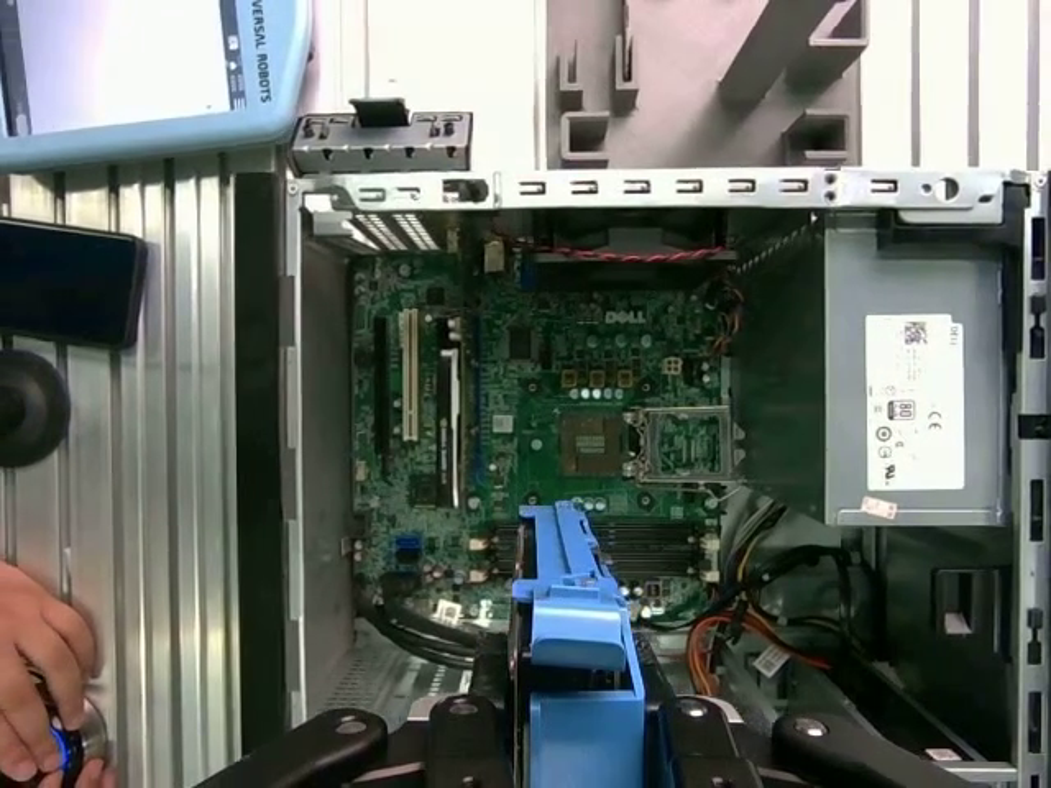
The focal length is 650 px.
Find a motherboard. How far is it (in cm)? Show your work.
Pixel: (519, 381)
Edge pixels: (356, 431), (730, 425)
Apparent size = sqrt((730 - 356)**2 + (431 - 425)**2) = 374 px
Real size ~ 24.5 cm
Depth = focal length * real size / apparent size = 650 * 24.5 / 374 = 42.6 cm
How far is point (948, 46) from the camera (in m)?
0.44
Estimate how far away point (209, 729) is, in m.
0.46
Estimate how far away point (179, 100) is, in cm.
42.3
